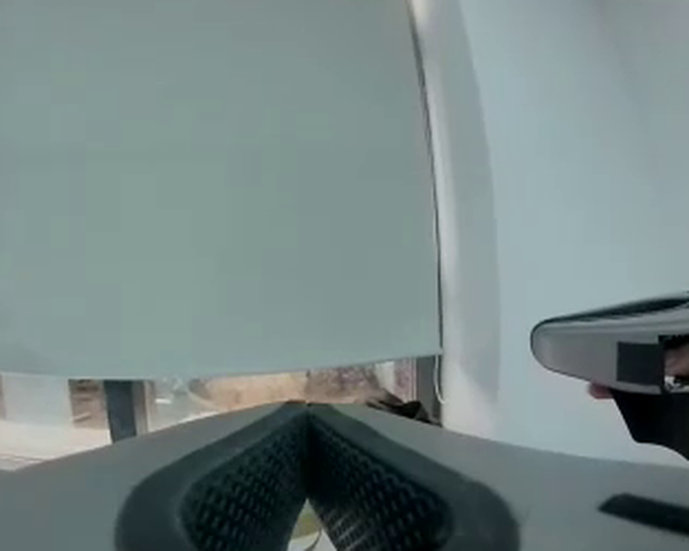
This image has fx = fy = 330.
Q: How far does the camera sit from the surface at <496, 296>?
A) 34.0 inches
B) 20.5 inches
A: A)
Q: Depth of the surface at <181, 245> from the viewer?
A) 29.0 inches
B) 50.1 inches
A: A)
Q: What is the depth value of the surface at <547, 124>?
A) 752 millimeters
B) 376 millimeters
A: A)
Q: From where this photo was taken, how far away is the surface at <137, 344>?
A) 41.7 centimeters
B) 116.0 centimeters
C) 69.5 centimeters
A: C)
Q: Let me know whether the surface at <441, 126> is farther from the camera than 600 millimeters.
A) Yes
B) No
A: A)
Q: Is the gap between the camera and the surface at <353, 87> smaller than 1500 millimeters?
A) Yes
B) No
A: A)
